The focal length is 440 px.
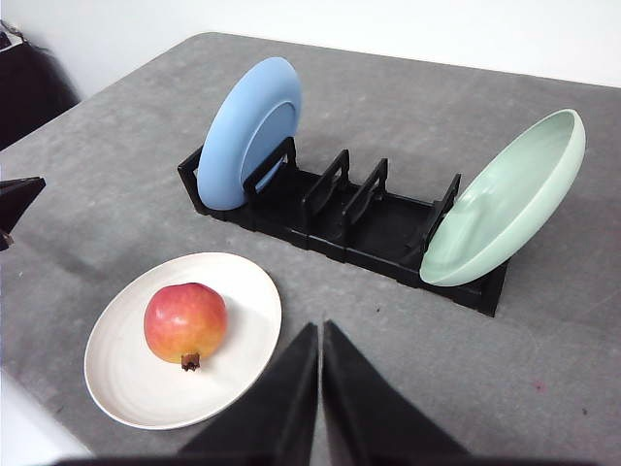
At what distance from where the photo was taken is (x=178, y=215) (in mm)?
614

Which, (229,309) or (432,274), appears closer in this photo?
(432,274)

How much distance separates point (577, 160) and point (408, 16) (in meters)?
0.556

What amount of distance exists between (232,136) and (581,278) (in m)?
0.388

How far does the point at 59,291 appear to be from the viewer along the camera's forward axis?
1.781 feet

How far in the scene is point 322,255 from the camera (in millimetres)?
524

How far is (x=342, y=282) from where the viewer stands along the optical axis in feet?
1.615

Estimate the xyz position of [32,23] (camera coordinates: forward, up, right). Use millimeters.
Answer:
(1507, 716, -986)

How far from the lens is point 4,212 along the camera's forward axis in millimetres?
422

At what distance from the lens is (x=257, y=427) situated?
0.063 m

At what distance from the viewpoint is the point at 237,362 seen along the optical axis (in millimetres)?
435

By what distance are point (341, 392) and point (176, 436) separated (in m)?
0.381

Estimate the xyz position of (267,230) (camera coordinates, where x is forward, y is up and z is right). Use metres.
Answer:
(0.556, 0.001, -0.066)

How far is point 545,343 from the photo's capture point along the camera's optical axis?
410 mm

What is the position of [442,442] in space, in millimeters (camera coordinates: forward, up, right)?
(61, -29, 17)

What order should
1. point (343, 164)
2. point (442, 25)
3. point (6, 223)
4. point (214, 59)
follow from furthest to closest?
point (214, 59)
point (442, 25)
point (343, 164)
point (6, 223)

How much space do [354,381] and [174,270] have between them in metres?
0.470

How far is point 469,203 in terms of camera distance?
1.645 feet

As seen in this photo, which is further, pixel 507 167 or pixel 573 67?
pixel 573 67

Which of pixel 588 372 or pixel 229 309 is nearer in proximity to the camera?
pixel 588 372

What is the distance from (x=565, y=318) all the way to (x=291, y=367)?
16.59 inches

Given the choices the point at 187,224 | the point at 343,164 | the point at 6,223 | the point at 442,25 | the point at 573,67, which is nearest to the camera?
the point at 6,223

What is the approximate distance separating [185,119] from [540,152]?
1.962 ft
